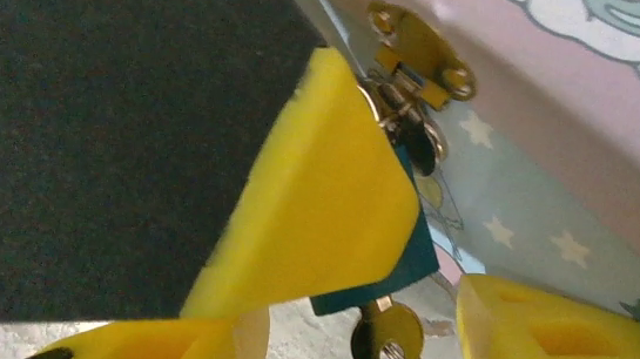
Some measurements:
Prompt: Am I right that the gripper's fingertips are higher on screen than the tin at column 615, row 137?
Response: no

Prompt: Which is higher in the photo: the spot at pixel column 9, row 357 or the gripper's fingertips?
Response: the gripper's fingertips

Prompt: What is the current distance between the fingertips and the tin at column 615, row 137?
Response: around 0.061 meters

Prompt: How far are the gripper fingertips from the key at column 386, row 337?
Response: around 0.011 meters

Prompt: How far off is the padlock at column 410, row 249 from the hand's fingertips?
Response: around 0.020 meters

